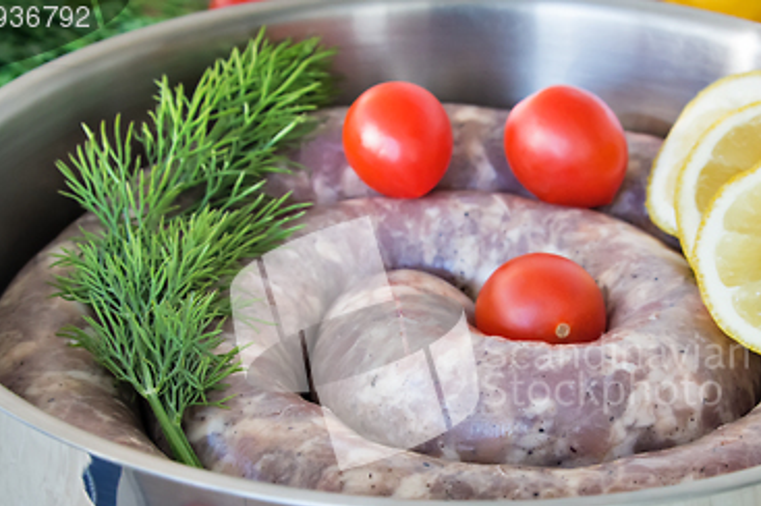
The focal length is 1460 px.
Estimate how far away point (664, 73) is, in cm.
40.3
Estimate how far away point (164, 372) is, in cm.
30.6
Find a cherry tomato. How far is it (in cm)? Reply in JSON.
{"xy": [567, 148], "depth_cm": 36.5}
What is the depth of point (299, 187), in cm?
38.8
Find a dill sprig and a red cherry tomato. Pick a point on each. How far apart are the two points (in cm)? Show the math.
Dill sprig: pixel (185, 220), depth ~ 36.4 cm
Red cherry tomato: pixel (542, 301), depth ~ 33.2 cm
Gap in the image plane ~ 9.0 cm
Depth gap = 36.4 - 33.2 = 3.2 cm
Straight-line distance = sqrt(gap in the image plane**2 + depth gap**2) = sqrt(9.0**2 + 3.2**2) = 9.6 cm
